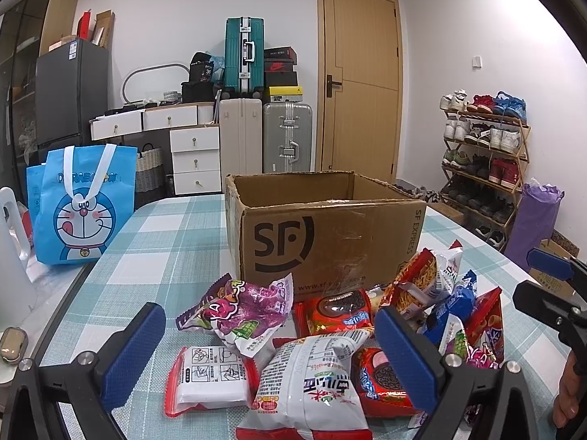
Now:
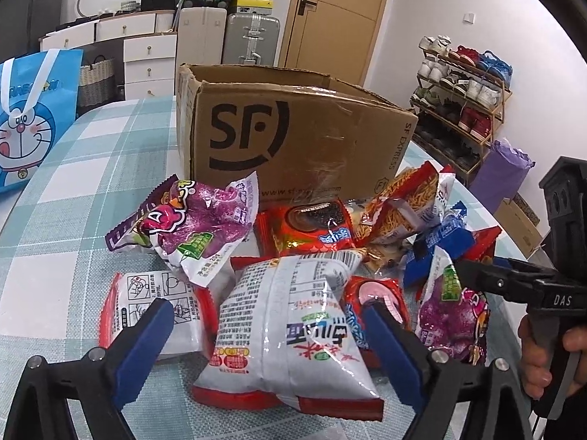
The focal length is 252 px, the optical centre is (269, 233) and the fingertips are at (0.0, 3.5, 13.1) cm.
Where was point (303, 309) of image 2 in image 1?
[316, 369]
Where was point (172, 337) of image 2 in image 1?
[222, 390]
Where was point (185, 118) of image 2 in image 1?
[234, 228]
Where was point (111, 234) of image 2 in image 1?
[180, 318]
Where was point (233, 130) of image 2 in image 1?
[271, 242]
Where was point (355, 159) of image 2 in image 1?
[373, 251]
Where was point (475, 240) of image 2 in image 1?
[476, 307]
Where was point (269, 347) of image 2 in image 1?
[292, 394]
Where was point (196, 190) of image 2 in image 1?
[245, 289]
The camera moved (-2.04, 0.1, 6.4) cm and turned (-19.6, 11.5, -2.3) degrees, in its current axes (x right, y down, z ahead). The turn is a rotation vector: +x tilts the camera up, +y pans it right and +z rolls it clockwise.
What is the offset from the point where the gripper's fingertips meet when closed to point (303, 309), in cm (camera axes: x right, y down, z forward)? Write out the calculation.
Same point in image 1: (316, 369)
Lens distortion: too large to triangulate
Depth by eye ≈ 11.7 cm
Right of the camera ≈ 1.6 cm
Down from the camera ≈ 3.7 cm
From the fingertips = (right, down, depth) - fingertips = (1.6, 3.7, 11.7) - (0.0, 3.5, 13.1) = (1.6, 0.2, -1.4) cm
Between the fingers? yes
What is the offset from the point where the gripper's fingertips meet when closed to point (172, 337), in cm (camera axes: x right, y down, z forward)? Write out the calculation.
Same point in image 1: (222, 390)
Lens distortion: too large to triangulate
Depth by eye ≈ 14.1 cm
Right of the camera ≈ -6.1 cm
Down from the camera ≈ 6.6 cm
From the fingertips = (right, down, depth) - fingertips = (-6.1, 6.6, 14.1) - (0.0, 3.5, 13.1) = (-6.1, 3.1, 1.0) cm
Between the fingers? no
